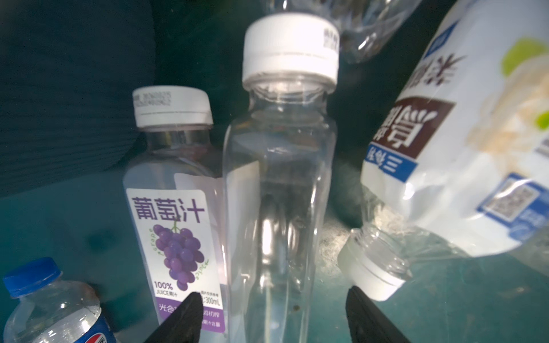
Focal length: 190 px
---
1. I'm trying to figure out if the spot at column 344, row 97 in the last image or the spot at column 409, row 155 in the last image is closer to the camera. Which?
The spot at column 409, row 155 in the last image
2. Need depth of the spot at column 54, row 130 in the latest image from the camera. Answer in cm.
Approximately 8.0 cm
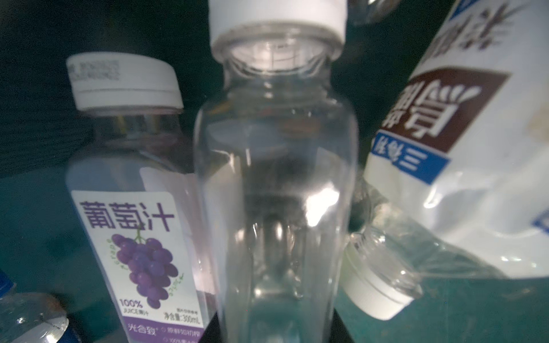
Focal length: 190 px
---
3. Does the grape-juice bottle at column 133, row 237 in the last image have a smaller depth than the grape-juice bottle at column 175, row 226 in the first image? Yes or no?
Yes
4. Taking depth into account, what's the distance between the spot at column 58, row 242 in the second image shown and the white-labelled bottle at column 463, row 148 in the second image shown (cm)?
Approximately 25.7 cm
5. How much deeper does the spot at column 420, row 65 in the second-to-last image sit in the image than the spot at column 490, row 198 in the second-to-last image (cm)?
Approximately 2.3 cm
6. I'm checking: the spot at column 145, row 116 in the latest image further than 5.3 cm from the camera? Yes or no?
Yes
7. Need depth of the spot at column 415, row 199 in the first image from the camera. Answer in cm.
Approximately 6.8 cm
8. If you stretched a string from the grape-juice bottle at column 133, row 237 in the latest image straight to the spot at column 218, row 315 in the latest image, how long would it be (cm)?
Approximately 5.4 cm
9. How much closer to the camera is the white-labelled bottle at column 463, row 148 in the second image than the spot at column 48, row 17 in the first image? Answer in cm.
2.0 cm
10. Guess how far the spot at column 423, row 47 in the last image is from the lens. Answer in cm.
Approximately 8.4 cm
